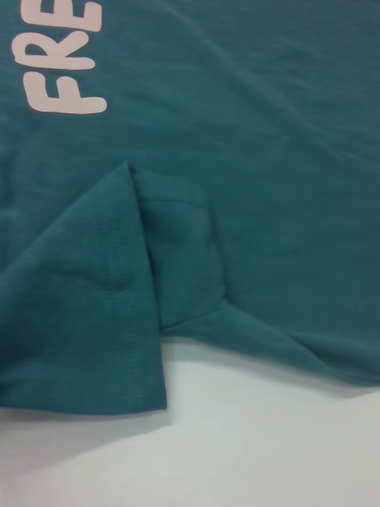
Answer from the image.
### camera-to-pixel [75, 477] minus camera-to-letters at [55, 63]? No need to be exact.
-10 centimetres

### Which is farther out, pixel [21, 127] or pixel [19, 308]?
pixel [21, 127]

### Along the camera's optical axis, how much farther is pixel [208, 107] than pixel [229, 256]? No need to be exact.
5 centimetres

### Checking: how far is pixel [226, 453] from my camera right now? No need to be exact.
22 centimetres

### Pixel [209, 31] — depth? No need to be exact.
36 centimetres

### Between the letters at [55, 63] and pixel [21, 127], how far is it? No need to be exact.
6 centimetres

